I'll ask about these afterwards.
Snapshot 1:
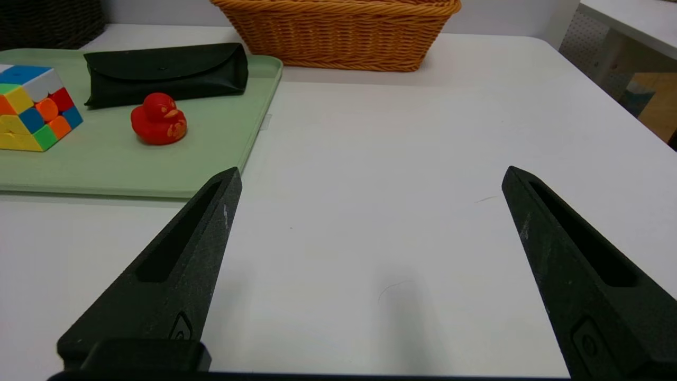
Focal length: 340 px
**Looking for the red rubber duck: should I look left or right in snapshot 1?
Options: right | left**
left

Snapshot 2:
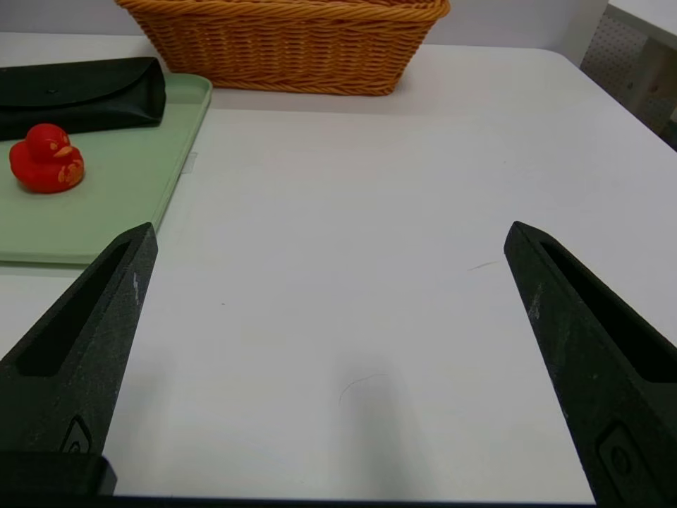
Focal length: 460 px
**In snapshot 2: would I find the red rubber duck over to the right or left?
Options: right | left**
left

